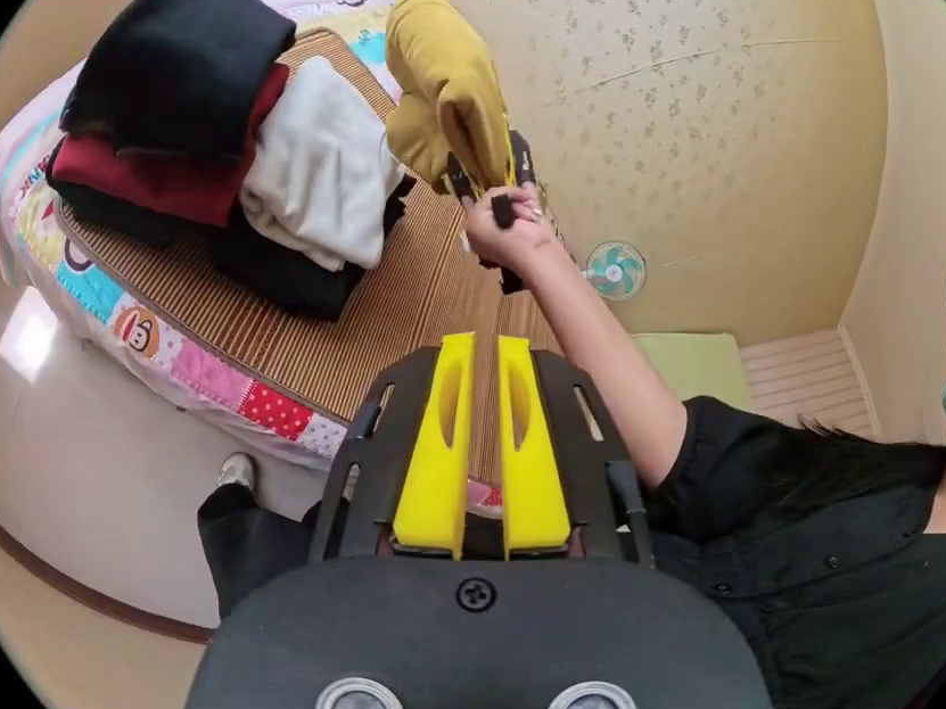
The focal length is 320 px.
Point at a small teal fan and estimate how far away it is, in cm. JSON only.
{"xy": [616, 269], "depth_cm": 166.6}
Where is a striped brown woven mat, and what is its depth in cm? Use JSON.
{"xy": [395, 322], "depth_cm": 63.1}
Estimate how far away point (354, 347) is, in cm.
53.4
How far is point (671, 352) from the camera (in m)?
2.32
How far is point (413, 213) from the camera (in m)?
0.73
